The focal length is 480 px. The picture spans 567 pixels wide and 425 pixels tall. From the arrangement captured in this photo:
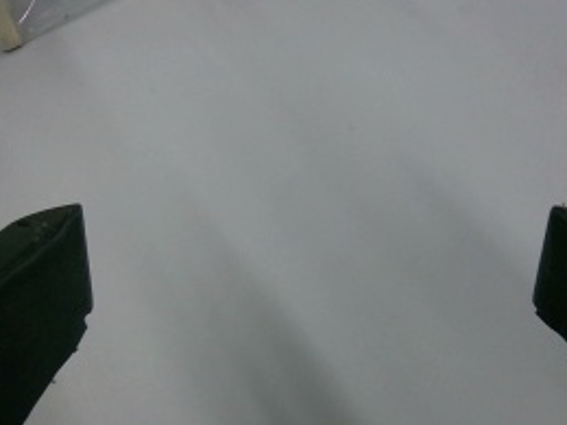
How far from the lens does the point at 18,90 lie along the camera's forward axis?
0.702 feet

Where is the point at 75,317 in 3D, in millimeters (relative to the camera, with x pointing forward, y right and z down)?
(80, -35, 18)

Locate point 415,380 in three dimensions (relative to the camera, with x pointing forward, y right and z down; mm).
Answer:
(163, 44, 57)

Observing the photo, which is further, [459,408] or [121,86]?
[121,86]

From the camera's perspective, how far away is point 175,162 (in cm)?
19.8

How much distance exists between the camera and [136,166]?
197 millimetres

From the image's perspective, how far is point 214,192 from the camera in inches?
7.58

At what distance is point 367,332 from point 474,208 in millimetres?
67

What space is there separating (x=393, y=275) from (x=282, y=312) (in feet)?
0.143

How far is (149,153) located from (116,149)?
0.015 metres

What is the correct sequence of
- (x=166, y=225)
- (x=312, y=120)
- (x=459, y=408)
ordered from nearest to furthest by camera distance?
(x=459, y=408) < (x=166, y=225) < (x=312, y=120)

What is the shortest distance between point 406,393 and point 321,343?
0.106 ft

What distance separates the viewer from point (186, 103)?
211mm

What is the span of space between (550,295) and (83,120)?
0.622 feet

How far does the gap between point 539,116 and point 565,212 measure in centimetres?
14.4

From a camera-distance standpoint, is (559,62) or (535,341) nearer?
(535,341)

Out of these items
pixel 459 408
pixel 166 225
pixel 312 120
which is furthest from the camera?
pixel 312 120

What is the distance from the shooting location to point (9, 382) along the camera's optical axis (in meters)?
0.064

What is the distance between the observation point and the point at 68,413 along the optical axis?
0.158 metres

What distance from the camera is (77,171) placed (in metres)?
0.196

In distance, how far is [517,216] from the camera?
18.9cm

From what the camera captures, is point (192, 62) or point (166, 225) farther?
point (192, 62)

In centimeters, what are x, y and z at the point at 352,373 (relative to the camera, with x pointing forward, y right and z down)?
(16.4, 2.3, 5.5)
